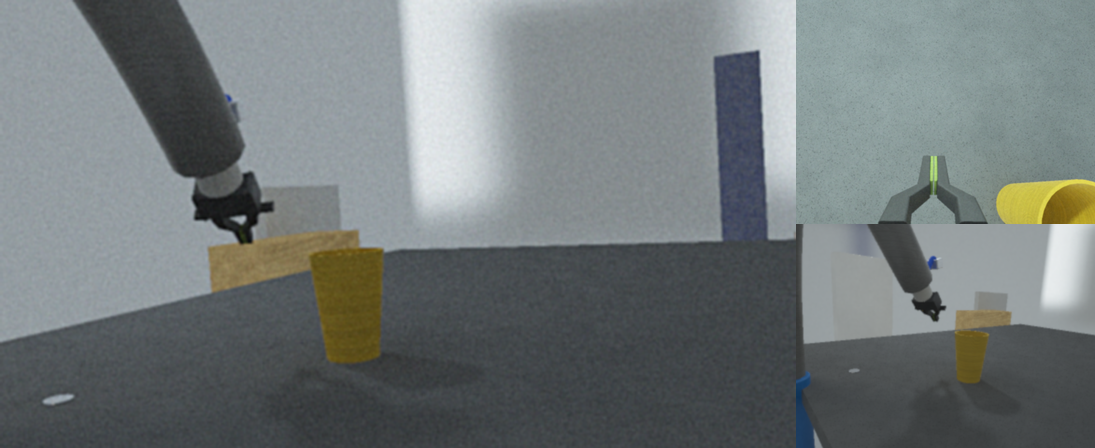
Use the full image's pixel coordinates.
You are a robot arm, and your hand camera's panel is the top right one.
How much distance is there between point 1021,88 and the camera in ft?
0.99

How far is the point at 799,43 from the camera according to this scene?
28.3cm

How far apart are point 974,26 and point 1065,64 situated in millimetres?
168

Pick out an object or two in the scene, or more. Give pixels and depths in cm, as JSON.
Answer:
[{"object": "cup", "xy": [1063, 216], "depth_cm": 20.4}]

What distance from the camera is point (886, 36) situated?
303 millimetres

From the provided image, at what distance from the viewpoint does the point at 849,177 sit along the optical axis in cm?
23.2

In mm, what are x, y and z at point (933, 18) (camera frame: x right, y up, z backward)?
(-21, 164, -325)

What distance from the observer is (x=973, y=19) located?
333mm

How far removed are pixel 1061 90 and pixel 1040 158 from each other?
4.76 inches

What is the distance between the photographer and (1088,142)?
0.937 ft

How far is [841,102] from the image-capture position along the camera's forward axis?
262mm

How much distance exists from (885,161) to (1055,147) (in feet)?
0.81

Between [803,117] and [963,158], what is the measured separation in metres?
0.24

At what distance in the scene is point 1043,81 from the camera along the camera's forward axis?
0.31 metres

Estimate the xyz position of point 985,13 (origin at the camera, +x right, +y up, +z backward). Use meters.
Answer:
(0.071, 0.176, -0.339)
